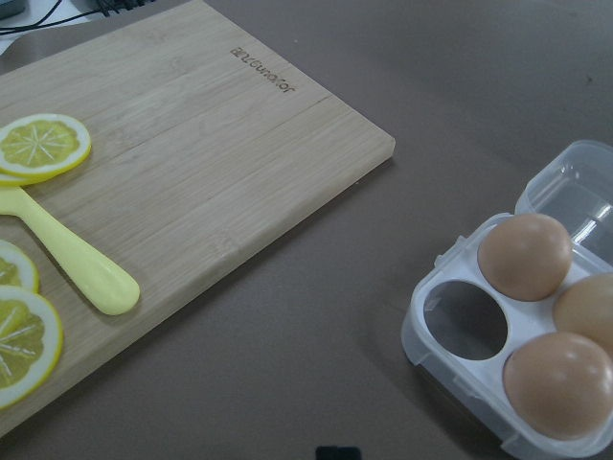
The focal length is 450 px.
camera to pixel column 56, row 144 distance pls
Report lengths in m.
I'd say 0.281 metres.

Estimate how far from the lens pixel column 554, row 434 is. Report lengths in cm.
Somewhere near 18.3 centimetres.

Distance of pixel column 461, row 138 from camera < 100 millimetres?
no

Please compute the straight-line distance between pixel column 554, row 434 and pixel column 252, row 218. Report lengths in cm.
approx 18.4 centimetres

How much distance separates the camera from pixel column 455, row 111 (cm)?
That's 35.8 centimetres.

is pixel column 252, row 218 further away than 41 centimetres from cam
no

